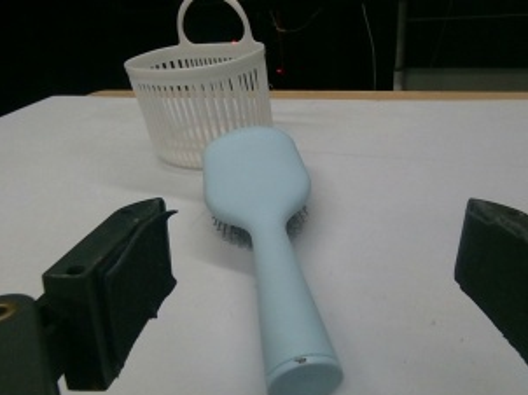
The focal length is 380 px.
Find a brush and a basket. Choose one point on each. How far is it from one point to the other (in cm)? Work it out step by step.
Brush: pixel (256, 177), depth ~ 24.6 cm
Basket: pixel (200, 83), depth ~ 30.4 cm
Difference in the image plane ~ 9.4 cm
Depth difference = 30.4 - 24.6 = 5.8 cm
Total distance = sqrt(difference in the image plane**2 + depth difference**2) = sqrt(9.4**2 + 5.8**2) = 11.0 cm
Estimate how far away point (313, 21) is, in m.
1.597
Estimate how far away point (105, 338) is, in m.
0.070
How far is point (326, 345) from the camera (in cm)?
14.4
